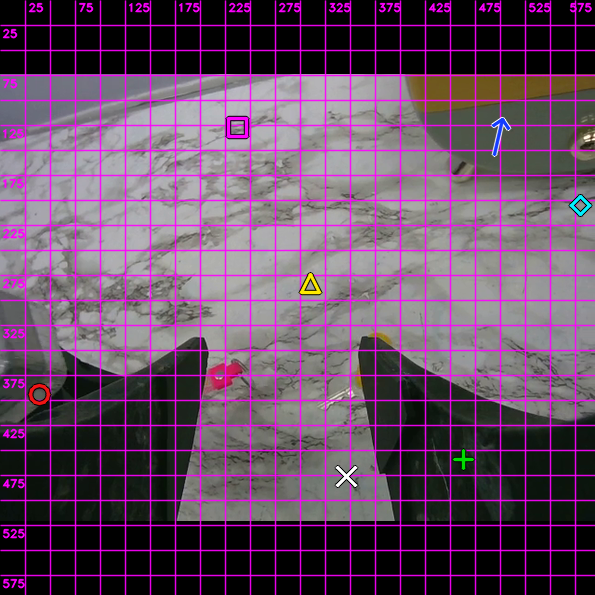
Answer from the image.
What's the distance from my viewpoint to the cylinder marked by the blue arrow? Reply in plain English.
Approximately 245 millimetres.

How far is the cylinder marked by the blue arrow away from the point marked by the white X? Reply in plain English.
Looks like 274 millimetres.

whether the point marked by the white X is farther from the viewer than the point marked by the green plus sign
Yes

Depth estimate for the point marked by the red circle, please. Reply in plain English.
Approximately 131 millimetres.

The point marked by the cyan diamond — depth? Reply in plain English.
Its depth is about 286 millimetres.

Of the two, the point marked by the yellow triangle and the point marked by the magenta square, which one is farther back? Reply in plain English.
The point marked by the magenta square lies farther out.

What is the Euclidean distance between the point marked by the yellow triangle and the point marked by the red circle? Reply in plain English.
Around 239 millimetres.

